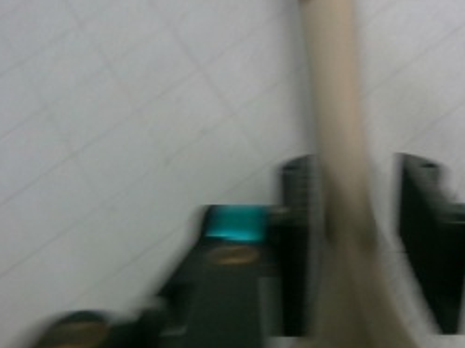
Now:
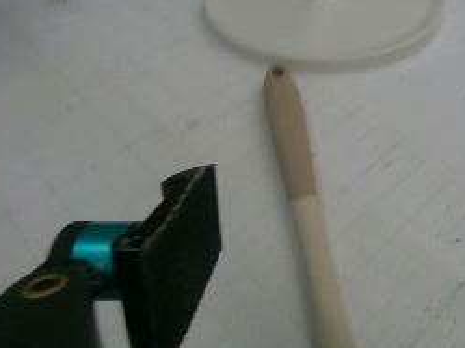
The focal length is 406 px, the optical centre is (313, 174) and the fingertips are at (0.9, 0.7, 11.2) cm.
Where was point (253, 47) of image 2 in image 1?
out of view
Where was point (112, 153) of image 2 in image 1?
out of view
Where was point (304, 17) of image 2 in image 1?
out of view
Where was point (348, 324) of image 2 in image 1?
[375, 224]
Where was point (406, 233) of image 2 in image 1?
out of view
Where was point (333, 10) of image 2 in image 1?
out of view
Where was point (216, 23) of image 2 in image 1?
out of view
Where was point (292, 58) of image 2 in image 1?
out of view
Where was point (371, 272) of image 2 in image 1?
[433, 144]
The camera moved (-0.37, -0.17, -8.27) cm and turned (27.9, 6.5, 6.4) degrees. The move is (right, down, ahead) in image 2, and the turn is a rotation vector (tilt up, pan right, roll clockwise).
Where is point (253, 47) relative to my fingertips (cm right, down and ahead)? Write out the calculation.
Match in image 1: out of view, so can't triangulate
Depth: about 30.0 cm
Right of the camera = (x - centre x) * depth / focal length = (253 - 313) * 30.0 / 406 = -4.4 cm
Down from the camera = (y - centre y) * depth / focal length = (47 - 174) * 30.0 / 406 = -9.4 cm
Offset = (right, down, depth) - fingertips = (-4.4, -9.4, 30.0) - (0.9, 0.7, 11.2) = (-5.3, -10.1, 18.8) cm
Between the fingers? no
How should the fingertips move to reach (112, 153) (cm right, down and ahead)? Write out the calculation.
Match in image 1: out of view, so can't triangulate
Depth: about 24.8 cm
Right of the camera = (x - centre x) * depth / focal length = (112 - 313) * 24.8 / 406 = -12.3 cm
Down from the camera = (y - centre y) * depth / focal length = (153 - 174) * 24.8 / 406 = -1.3 cm
Offset = (right, down, depth) - fingertips = (-12.3, -1.3, 24.8) - (0.9, 0.7, 11.2) = (-13.2, -2.0, 13.6) cm
Between the fingers? no
